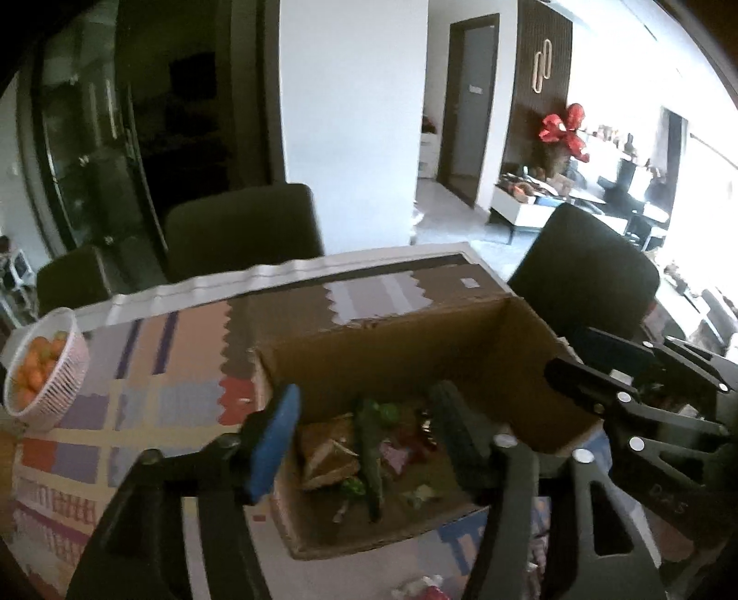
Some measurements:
Question: Distance between the patchwork tablecloth at x=161, y=369 and the open cardboard box at x=392, y=333 please
Report lengths in centimeters.
Answer: 35.4 centimeters

Question: What's the camera's distance to the patchwork tablecloth at x=161, y=369 (centimeters)?
Answer: 33.9 centimeters

Question: How far does the camera sit from the open cardboard box at x=392, y=333 (centimeters)?
Answer: 22.1 centimeters

Question: How far are the spot at x=141, y=243 and the dark green packet at x=369, y=461 from each other (centimeters)?
Answer: 164.5 centimeters

Question: What's the distance to the spot at x=463, y=186 from the camera position (centimeters)?
Answer: 294.0 centimeters

Question: how much farther is the spot at x=141, y=243 compared to the spot at x=401, y=85
Report lengths in centimeters.
Answer: 27.2 centimeters

Question: the depth at the spot at x=167, y=241 (centimeters)?
Answer: 53.2 centimeters

Question: Compute the depth of the dark green packet at x=369, y=461 in camera coordinates. Report lengths in centimeters.
Answer: 23.8 centimeters

